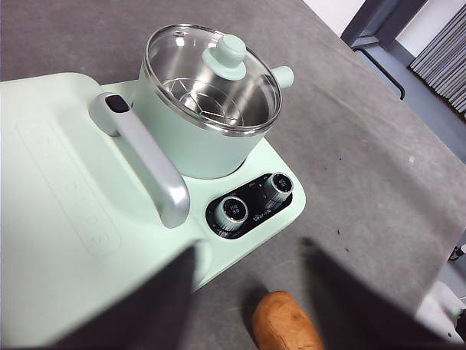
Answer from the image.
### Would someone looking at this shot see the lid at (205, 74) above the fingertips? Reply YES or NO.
YES

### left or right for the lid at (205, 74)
left

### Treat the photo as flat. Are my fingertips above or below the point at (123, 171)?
below

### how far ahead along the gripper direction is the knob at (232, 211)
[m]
about 0.224 meters

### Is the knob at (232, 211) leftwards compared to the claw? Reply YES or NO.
YES

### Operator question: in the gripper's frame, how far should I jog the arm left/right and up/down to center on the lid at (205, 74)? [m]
left 0.051 meters / up 0.032 meters

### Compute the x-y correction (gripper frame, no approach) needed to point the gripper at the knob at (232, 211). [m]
left 0.021 meters / down 0.103 meters

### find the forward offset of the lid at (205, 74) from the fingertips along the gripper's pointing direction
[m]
about 0.286 meters

